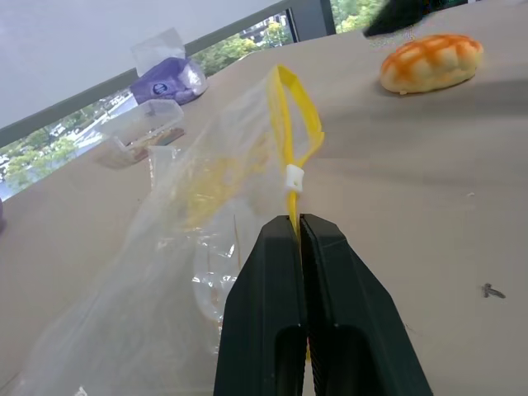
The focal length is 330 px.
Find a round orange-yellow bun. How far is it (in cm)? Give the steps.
Location: (427, 63)
Edge pixels: (425, 37), (437, 89)
Size in pixels = √((437 − 425)² + (89 − 37)²) = 53 px
True size ≈ 4.8 cm
Depth = focal length × true size ÷ size in pixels = 330 × 4.8 ÷ 53 = 29.9 cm
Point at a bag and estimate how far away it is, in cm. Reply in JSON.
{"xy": [142, 337], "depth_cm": 16.7}
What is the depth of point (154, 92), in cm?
55.2
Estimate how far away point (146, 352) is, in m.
0.159
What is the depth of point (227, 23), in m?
0.893
